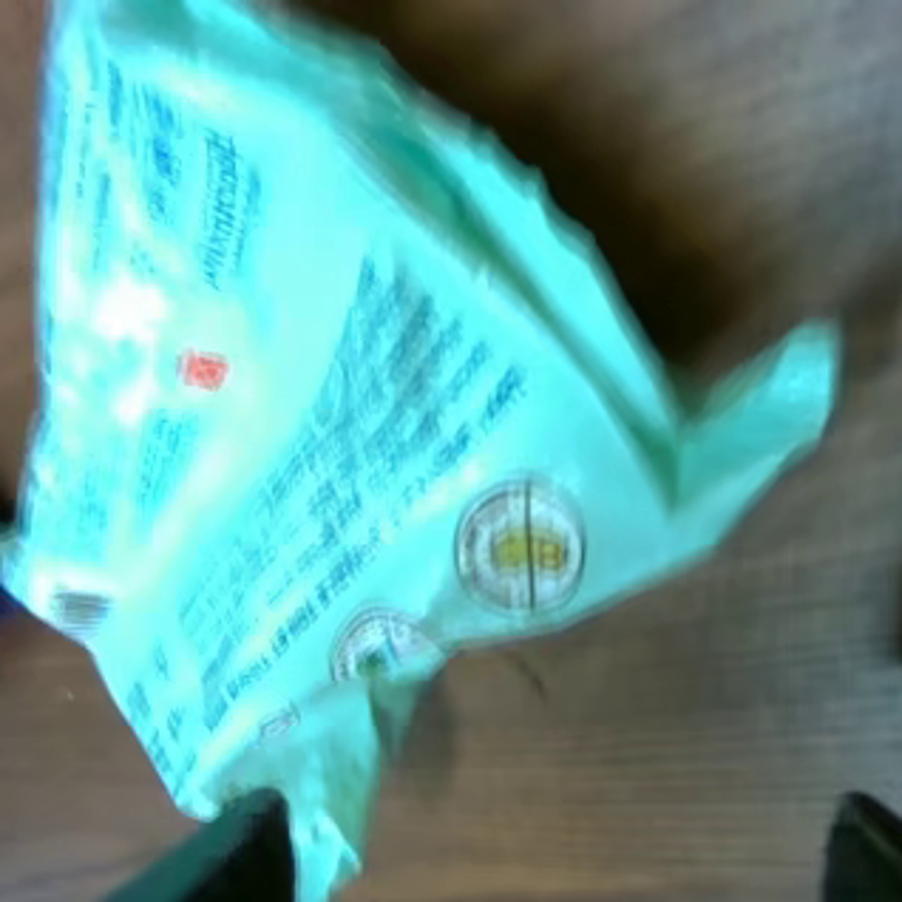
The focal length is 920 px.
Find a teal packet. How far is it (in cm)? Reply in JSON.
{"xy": [375, 463], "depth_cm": 8.6}
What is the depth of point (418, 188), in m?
0.075
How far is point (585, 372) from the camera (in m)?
0.075
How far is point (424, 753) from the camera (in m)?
0.161
